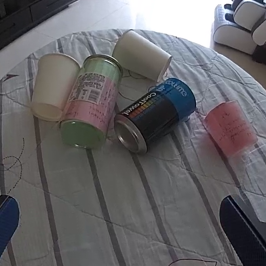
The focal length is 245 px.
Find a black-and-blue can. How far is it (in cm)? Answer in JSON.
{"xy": [155, 114], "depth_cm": 31.0}
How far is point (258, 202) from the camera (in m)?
0.294
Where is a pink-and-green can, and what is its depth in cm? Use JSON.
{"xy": [92, 102], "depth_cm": 31.4}
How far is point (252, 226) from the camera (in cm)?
7.8
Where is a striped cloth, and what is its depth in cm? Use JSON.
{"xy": [123, 222], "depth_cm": 28.3}
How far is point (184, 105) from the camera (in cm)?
33.1
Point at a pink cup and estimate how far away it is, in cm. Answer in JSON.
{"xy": [229, 130], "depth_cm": 30.9}
